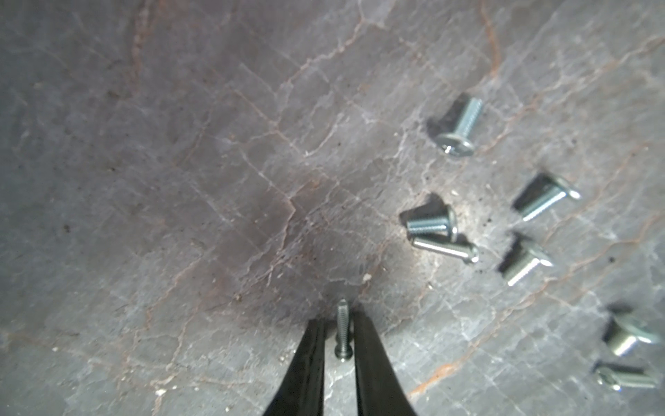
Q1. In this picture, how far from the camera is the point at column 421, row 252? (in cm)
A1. That's 8.7 cm.

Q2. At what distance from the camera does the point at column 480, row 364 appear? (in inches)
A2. Maybe 3.9 in.

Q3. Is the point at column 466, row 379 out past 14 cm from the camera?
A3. no

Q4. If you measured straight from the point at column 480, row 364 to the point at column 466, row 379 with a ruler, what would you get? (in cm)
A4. Roughly 1.0 cm.

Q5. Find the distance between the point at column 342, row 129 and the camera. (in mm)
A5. Maybe 75 mm.

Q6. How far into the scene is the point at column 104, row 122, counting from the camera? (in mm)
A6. Looks like 76 mm.

